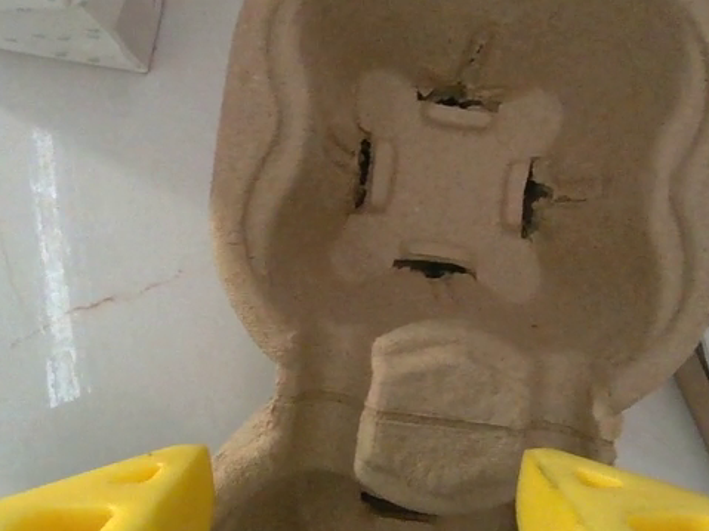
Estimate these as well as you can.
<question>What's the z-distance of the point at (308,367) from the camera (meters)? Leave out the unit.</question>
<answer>0.117</answer>
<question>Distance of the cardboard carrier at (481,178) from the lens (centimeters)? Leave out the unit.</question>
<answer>15.5</answer>
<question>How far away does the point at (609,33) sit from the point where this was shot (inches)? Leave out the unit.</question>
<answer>5.1</answer>
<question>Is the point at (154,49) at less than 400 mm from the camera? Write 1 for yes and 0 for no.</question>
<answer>1</answer>
